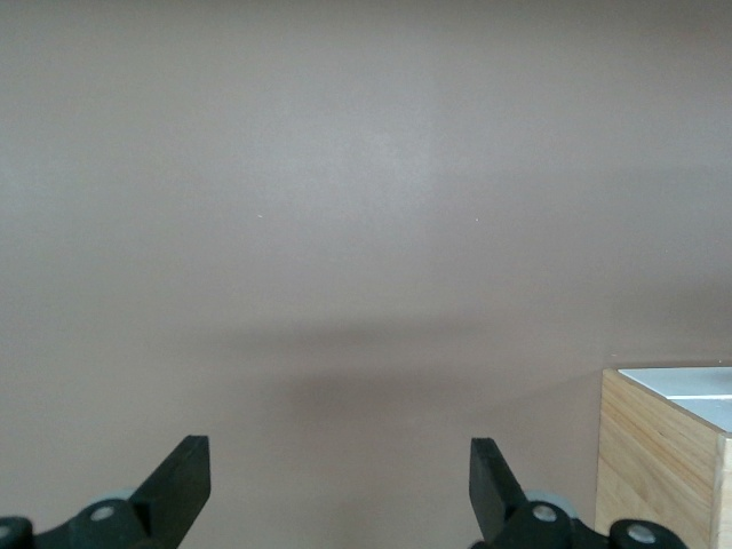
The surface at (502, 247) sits 57cm from the camera.
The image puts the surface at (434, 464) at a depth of 61cm.
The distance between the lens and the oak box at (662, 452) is 48cm.
